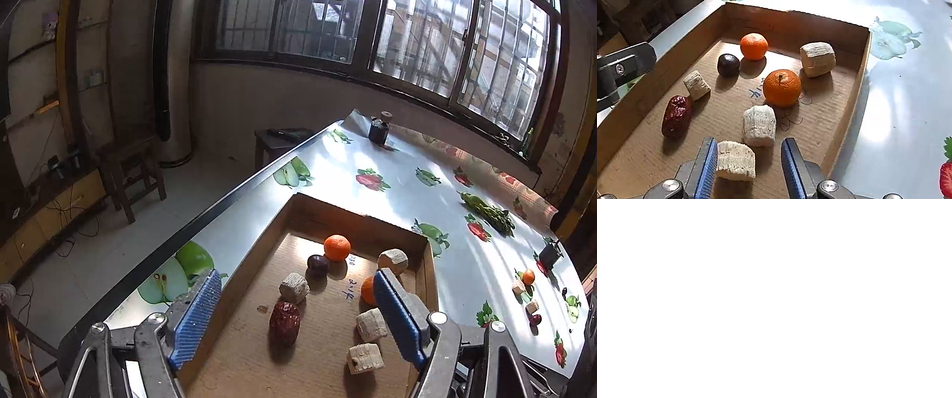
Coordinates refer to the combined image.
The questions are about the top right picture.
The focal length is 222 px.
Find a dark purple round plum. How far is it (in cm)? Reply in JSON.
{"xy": [728, 64], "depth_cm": 23.7}
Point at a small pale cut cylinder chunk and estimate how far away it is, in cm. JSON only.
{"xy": [697, 85], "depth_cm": 21.8}
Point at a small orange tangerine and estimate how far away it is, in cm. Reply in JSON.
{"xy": [753, 46], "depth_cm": 23.9}
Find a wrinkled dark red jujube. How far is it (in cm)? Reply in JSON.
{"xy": [677, 112], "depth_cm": 20.0}
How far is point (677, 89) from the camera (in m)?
0.253
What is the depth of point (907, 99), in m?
0.181
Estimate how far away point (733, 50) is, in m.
0.277
